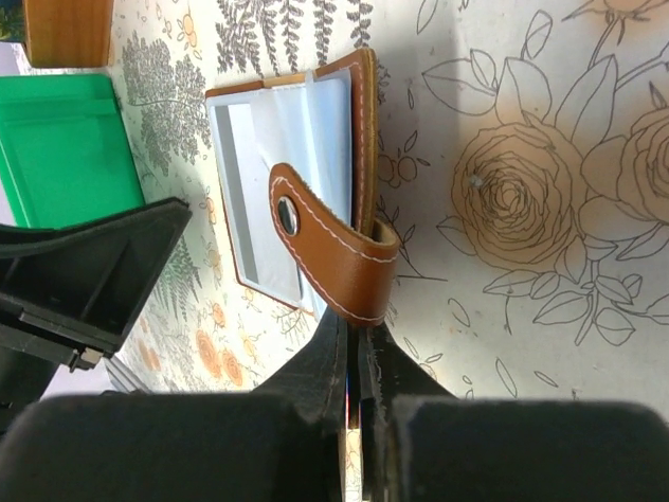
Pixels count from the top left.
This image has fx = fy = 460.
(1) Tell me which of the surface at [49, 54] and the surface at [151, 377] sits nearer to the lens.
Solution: the surface at [49, 54]
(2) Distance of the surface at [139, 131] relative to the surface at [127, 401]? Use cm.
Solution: about 34.1 centimeters
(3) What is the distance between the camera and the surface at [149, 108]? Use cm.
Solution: about 30.8 centimeters
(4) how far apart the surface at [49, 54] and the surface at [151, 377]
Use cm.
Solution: about 34.6 centimeters
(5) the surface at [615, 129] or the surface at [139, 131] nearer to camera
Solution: the surface at [615, 129]
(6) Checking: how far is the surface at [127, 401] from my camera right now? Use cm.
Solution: about 3.4 centimeters
